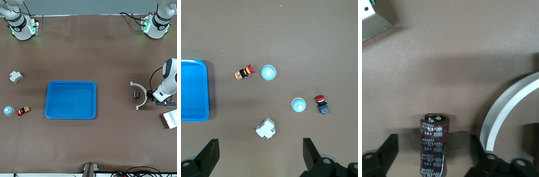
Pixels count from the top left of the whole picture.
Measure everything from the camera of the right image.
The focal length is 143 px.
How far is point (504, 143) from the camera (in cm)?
16.3
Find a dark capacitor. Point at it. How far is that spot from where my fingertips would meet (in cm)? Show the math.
Where the fingertips would meet: pixel (433, 144), depth ≈ 16.4 cm
Dark capacitor: pixel (433, 142), depth ≈ 13.4 cm
Ahead = object depth − fingertip depth = 13.4 − 16.4 = -3.0 cm
Right of the fingertips ≈ 0.2 cm
Down from the fingertips ≈ -1.3 cm
Total distance = √(ahead² + right² + down²) = √((-3.0)² + 0.2² + (-1.3)²) = 3.3 cm
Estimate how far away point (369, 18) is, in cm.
10.8
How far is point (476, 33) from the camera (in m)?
0.14
